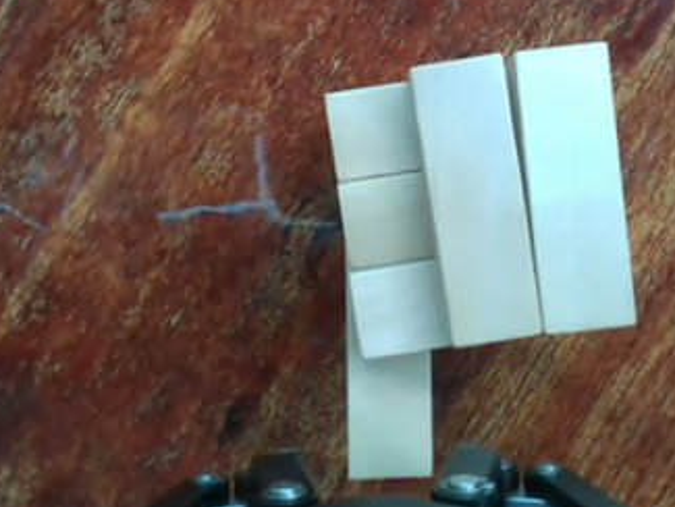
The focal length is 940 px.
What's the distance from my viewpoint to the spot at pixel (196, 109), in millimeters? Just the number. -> 348
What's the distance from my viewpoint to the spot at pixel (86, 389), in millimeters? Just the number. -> 355
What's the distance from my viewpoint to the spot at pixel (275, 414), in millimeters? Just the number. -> 355
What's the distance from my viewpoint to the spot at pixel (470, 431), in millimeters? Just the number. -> 354
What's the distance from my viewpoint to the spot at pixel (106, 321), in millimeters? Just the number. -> 353
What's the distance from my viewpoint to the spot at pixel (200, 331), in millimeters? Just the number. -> 353
